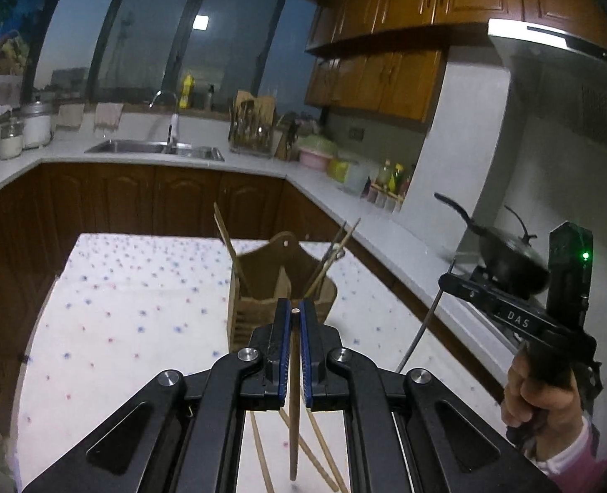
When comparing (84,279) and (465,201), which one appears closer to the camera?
(84,279)

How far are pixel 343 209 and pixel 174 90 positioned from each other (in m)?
1.540

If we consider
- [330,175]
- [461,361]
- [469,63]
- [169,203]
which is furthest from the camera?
[330,175]

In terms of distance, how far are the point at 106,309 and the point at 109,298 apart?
27 mm

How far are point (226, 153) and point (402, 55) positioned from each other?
3.963ft

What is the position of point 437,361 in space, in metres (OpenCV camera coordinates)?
(0.285, 0.243, 0.450)

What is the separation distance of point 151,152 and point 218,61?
91.6 centimetres

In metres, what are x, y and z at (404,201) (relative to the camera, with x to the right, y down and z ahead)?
(0.451, -0.196, 1.073)

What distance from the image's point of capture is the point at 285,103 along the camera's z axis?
72.44 inches

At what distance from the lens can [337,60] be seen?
4.640 ft

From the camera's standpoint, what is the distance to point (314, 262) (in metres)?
0.406

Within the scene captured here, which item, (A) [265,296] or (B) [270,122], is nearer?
(A) [265,296]

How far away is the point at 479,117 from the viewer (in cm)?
70.2

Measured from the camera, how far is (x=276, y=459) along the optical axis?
0.774ft

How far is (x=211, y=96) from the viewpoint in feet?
4.923

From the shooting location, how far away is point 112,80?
118.2 cm

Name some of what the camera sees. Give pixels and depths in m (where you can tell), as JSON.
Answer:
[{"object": "black pan", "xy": [509, 254], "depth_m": 0.550}, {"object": "wooden utensil holder", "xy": [281, 290], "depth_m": 0.360}, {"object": "wooden chopstick", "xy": [294, 404]}, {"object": "dotted white cloth", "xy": [129, 296], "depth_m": 0.391}, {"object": "sink", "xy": [154, 148]}]

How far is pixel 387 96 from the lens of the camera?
1.054m
